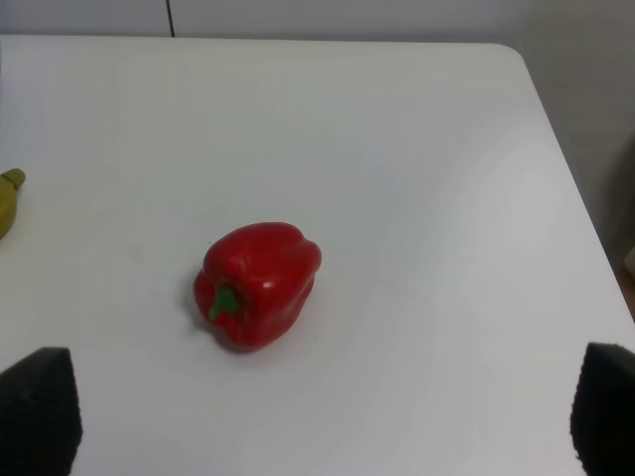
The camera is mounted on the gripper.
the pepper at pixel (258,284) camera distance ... 372 millimeters
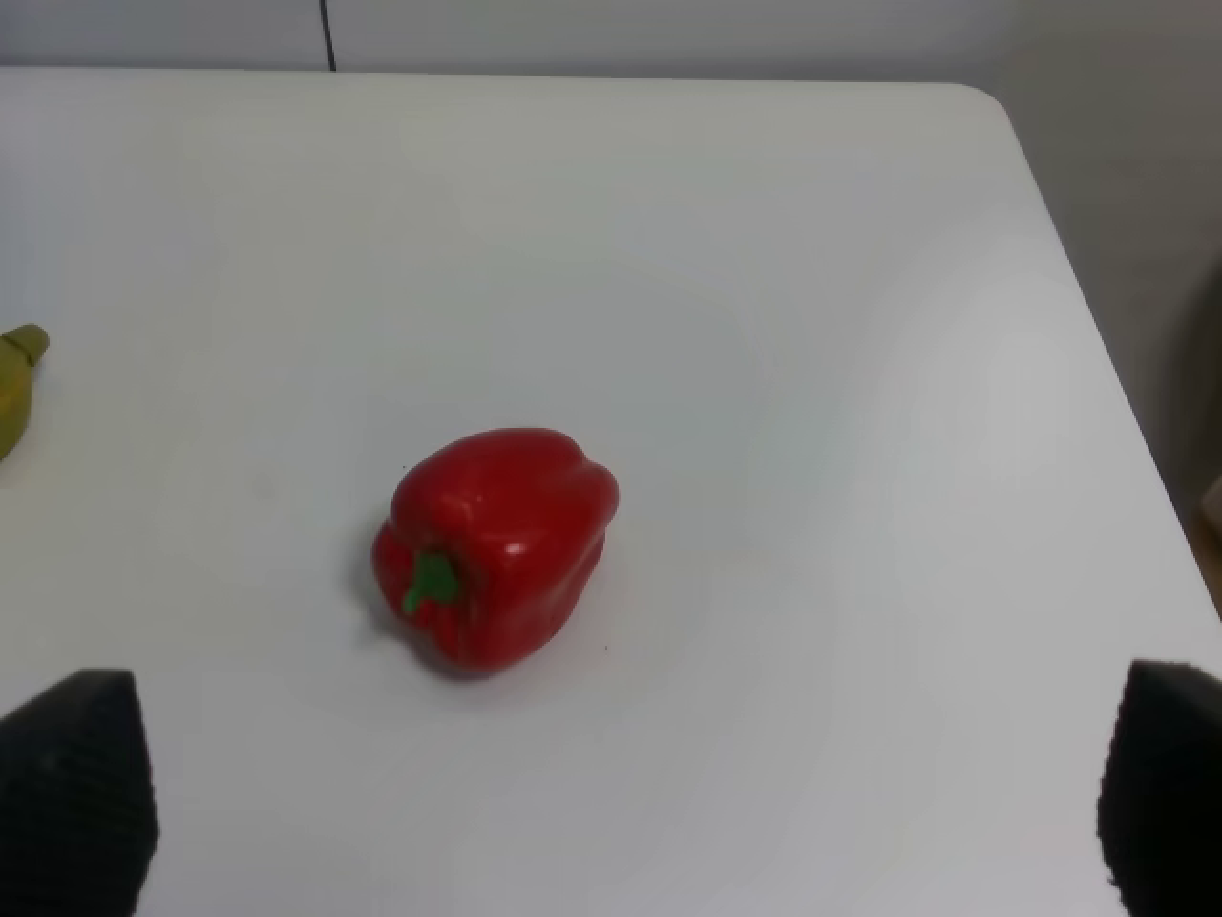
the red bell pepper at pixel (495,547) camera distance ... 371 millimeters
